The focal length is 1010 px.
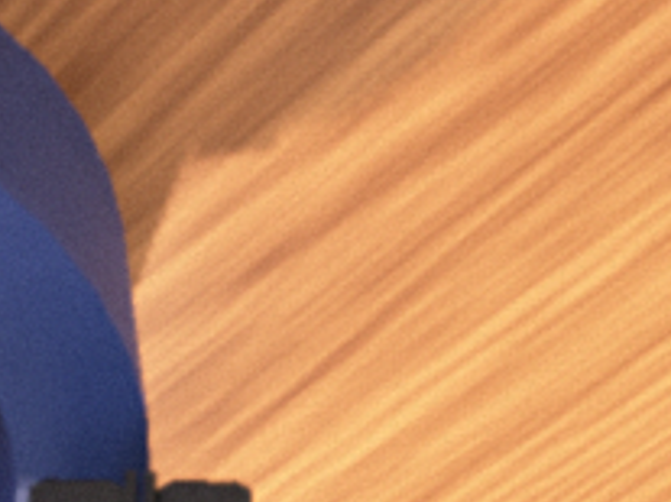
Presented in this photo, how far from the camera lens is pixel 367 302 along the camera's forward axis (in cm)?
17.4

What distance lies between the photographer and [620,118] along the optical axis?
0.550ft

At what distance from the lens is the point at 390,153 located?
161mm

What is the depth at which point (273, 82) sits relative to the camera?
150 mm

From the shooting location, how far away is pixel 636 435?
0.669 feet

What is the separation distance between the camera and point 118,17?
14.0 cm

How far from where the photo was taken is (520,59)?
0.159 metres
